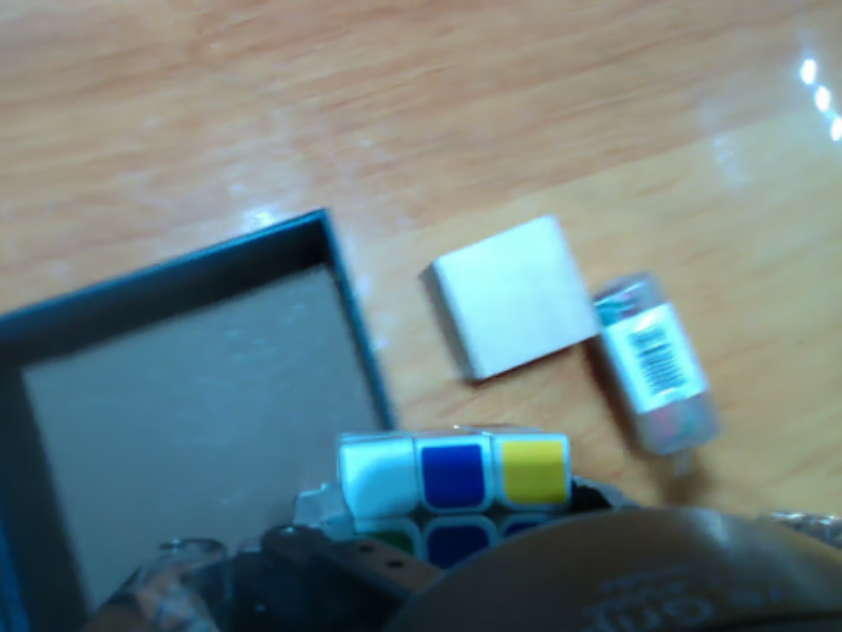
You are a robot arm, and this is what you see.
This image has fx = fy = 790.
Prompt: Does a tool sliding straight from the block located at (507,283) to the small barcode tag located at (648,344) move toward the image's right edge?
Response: Yes

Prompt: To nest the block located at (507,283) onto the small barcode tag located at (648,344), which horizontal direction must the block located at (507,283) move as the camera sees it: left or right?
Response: Right

